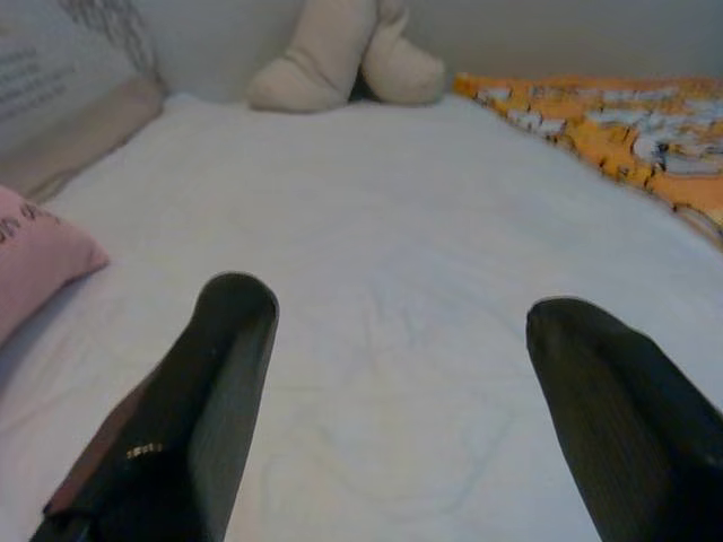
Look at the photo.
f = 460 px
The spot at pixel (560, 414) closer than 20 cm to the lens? yes
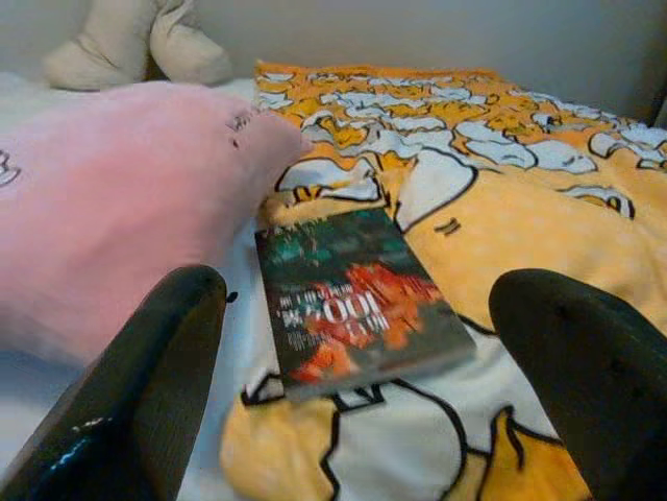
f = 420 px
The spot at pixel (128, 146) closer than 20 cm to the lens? no
